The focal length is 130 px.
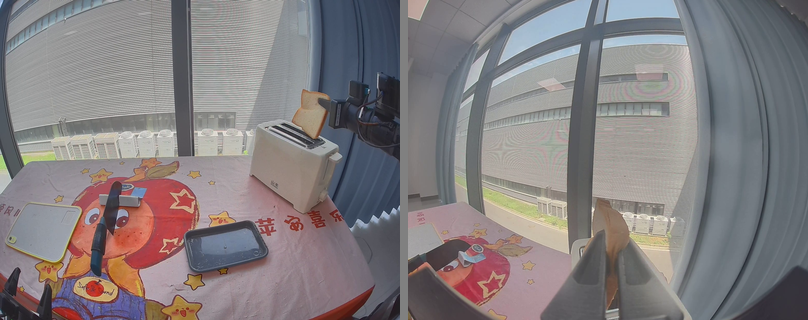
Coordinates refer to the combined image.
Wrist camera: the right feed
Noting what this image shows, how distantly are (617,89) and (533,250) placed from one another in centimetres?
76.4

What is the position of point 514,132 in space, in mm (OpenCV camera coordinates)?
(-678, -204, 852)

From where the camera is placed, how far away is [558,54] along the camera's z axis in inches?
28.19

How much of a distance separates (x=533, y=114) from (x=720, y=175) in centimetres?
100.6

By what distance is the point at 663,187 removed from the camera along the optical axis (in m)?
0.591

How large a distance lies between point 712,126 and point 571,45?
2.960 feet

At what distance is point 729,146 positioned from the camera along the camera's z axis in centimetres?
31.5

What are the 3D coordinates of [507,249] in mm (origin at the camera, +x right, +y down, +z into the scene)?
(-336, 291, 327)

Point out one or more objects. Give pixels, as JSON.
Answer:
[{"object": "bread", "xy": [613, 229]}]

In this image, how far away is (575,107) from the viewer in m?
0.606

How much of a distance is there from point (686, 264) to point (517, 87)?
4.733ft

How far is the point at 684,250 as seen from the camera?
36.8 centimetres

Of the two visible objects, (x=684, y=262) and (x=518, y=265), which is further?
(x=684, y=262)

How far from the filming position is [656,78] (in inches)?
22.39

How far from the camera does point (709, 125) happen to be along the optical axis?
1.192 ft

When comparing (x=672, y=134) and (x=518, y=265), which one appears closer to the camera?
(x=518, y=265)

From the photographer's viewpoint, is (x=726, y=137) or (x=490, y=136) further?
(x=490, y=136)

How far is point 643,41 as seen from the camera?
0.562m
